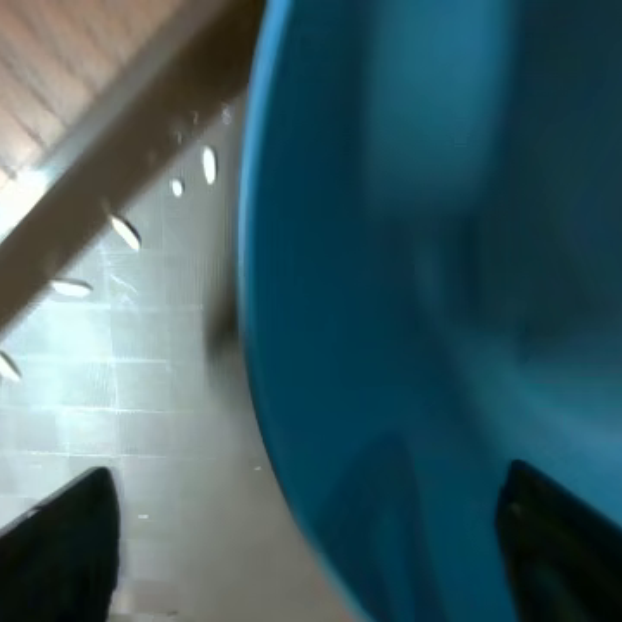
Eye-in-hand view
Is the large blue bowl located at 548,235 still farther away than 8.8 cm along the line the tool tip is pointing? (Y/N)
N

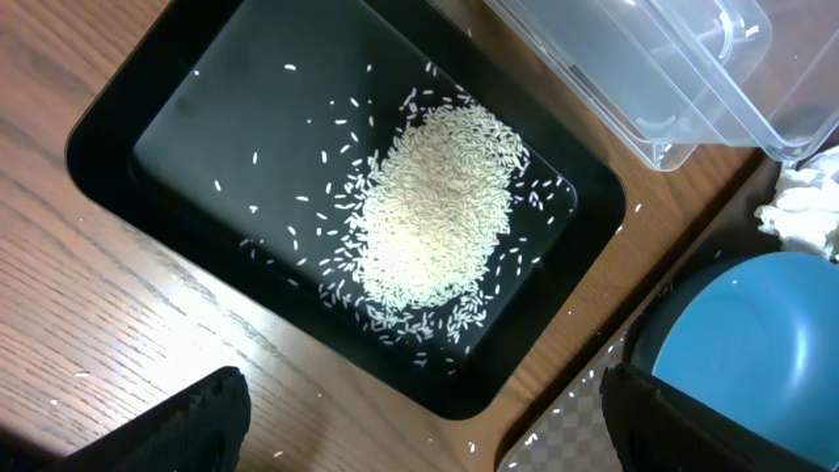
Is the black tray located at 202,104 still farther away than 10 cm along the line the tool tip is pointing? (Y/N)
Y

